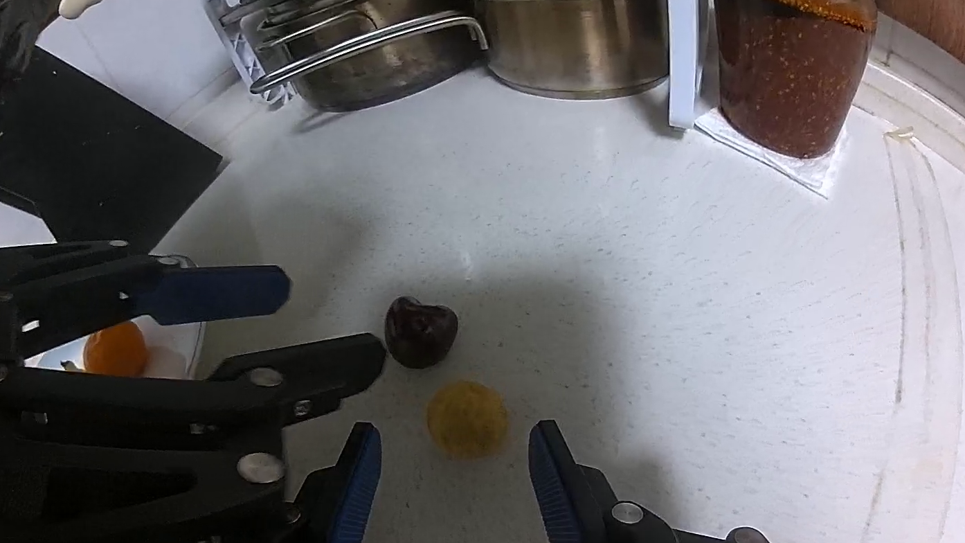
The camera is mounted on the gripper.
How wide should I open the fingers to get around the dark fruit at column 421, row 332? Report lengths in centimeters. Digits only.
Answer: 2.6
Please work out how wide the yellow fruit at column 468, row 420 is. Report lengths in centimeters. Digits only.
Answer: 2.7
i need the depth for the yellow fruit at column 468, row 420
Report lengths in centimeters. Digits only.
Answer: 13.4
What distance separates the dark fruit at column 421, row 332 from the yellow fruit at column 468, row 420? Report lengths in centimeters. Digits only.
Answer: 3.9
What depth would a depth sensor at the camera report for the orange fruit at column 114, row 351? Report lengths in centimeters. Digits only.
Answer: 19.3
